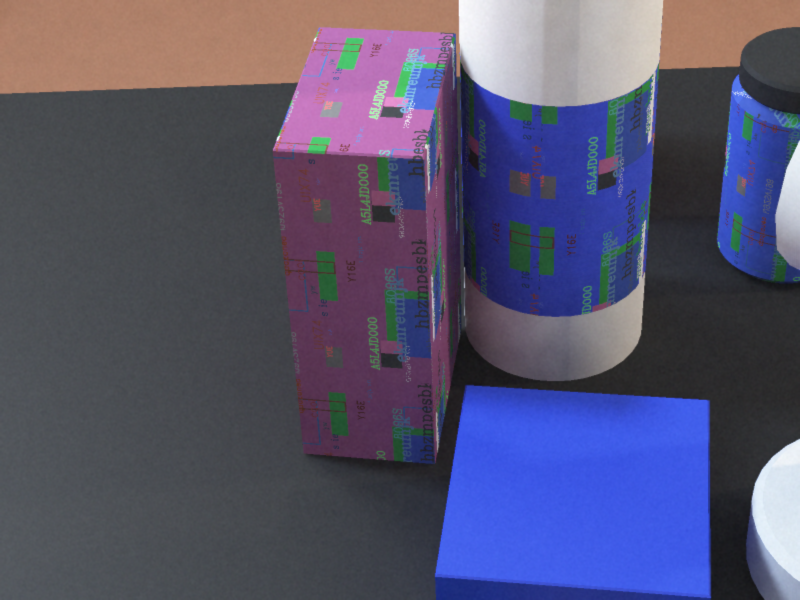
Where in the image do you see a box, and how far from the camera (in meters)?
(577, 498), 0.676 meters

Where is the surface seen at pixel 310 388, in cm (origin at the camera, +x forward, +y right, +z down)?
(75.2, -4.0, 3.9)

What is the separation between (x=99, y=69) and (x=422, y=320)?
1.852 m

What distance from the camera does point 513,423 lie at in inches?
27.99

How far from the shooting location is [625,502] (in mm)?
673

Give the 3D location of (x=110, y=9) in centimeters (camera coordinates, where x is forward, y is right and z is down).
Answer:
(262.0, -44.8, -44.9)

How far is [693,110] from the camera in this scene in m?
0.992

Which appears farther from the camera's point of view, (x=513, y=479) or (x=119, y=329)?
(x=119, y=329)

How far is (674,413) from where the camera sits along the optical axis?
712mm

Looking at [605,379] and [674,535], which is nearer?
[674,535]

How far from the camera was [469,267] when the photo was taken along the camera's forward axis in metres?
0.806

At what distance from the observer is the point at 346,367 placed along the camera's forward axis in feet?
2.431

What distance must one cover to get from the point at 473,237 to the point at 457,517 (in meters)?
0.166

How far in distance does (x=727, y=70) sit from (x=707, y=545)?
44.6 centimetres

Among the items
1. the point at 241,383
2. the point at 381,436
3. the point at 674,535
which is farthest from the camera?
the point at 241,383

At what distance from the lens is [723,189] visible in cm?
85.8

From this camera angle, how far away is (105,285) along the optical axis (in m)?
0.883
